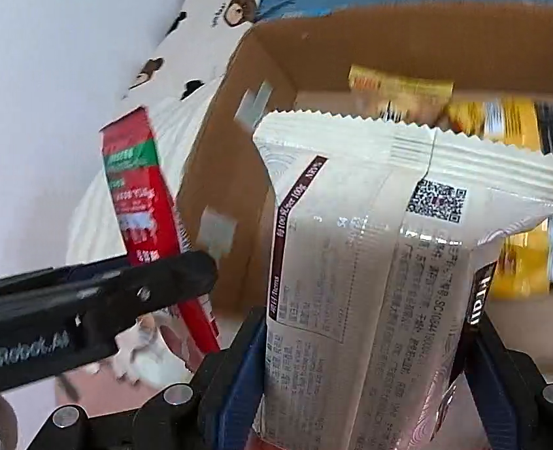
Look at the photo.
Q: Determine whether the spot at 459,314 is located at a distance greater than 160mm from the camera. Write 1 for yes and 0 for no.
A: 0
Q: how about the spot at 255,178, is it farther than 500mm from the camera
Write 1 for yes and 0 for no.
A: 0
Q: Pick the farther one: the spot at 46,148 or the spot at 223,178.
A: spot at 46,148
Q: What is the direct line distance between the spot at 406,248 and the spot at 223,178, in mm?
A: 287
